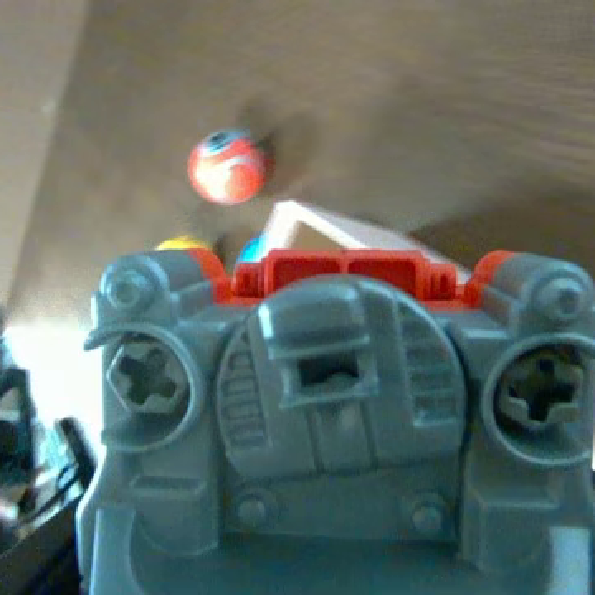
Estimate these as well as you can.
camera to the red ball at pixel column 227, row 159 distance pls
(in centimetres)
roughly 44.0 cm
Does the red ball at pixel column 227, row 159 fit in 3 cm of space side to side? (Y/N)
N
